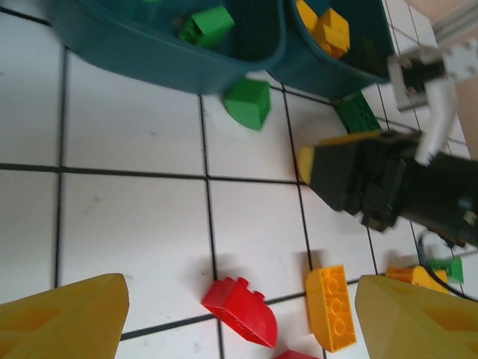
**Tell me how wide the green brick at (248, 101) is.
[A] 8.2 cm
[B] 17.6 cm
[C] 37.7 cm
[D] 3.9 cm**
[D]

**Please determine how far apart the green brick at (248, 101) and the yellow lego at (331, 318) are.
[A] 7.0 cm
[B] 19.2 cm
[C] 31.9 cm
[D] 11.6 cm**
[B]

